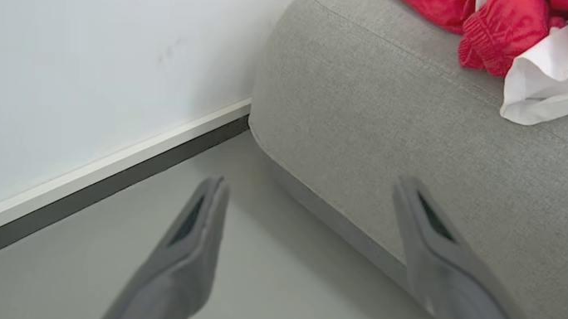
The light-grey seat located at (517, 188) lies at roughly 14.1 inches from the camera.
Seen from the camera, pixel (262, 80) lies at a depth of 21.2 inches.
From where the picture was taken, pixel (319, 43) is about 17.9 inches away.
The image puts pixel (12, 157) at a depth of 17.7 inches.
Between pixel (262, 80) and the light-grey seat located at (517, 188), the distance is 12.9 inches.
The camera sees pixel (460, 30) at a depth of 15.7 inches.
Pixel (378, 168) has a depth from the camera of 17.7 inches.
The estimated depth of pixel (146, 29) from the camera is 18.8 inches.
